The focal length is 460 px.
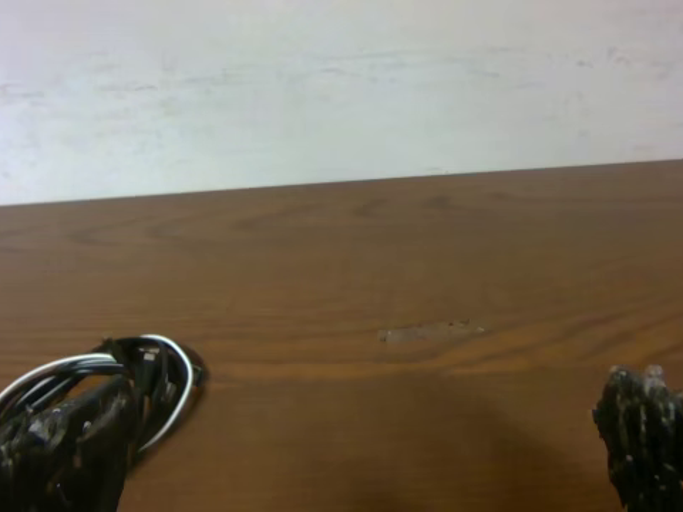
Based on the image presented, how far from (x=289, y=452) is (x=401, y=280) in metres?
0.189

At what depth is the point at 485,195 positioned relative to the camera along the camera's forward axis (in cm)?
54.9

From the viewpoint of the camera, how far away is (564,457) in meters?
0.258

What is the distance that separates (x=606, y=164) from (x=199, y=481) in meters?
0.600

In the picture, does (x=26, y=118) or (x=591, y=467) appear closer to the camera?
(x=591, y=467)

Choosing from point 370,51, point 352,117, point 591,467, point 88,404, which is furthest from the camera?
point 352,117

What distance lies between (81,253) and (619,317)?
52.7 centimetres

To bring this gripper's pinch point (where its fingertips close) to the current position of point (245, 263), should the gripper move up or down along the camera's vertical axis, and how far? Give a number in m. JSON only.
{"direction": "up", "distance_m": 0.027}

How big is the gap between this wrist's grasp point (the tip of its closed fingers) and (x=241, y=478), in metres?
0.206

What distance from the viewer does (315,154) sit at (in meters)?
0.598

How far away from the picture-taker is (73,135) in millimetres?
593

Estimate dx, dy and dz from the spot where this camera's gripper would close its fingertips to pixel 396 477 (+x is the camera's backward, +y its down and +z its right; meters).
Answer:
(-0.164, 0.090, 0.028)

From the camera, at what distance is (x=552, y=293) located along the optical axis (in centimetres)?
38.2

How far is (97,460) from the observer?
0.273 ft

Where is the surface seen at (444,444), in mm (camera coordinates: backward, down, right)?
(-273, 113, 62)

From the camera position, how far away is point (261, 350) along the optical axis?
1.171ft

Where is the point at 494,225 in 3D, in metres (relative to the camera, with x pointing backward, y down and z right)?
(-0.488, -0.033, 0.164)

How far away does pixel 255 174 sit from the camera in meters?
0.614

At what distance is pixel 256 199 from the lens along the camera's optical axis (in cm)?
59.0

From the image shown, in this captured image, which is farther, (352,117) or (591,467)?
(352,117)

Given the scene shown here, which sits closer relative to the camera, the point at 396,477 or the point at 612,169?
the point at 396,477

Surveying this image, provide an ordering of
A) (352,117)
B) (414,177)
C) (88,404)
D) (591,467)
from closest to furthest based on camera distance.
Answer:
(88,404)
(591,467)
(352,117)
(414,177)

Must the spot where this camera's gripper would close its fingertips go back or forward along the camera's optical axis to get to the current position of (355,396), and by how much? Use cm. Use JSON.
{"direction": "forward", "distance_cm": 21.6}

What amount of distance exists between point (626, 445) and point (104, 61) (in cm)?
62.7

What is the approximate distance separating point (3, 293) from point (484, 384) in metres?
0.451

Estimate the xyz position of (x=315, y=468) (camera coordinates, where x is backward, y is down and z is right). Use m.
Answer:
(-0.269, 0.124, -0.015)

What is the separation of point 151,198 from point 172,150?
7.3cm
